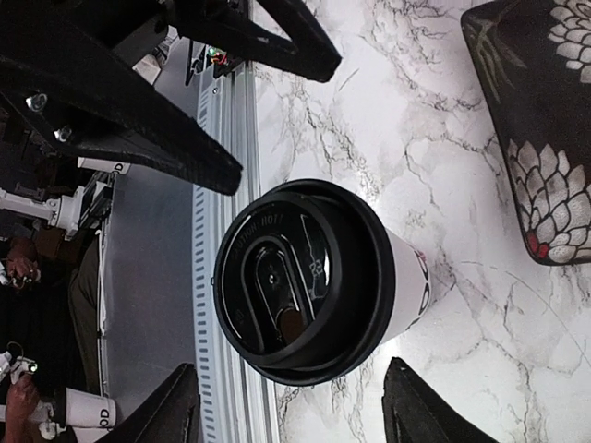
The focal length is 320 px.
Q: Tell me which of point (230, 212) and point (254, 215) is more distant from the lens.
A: point (230, 212)
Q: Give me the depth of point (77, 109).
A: about 8.6 centimetres
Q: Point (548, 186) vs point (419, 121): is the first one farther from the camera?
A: no
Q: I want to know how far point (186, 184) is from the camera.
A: about 43.5 centimetres
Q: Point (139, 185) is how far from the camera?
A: about 56.6 centimetres
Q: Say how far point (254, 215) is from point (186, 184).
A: about 33.1 centimetres
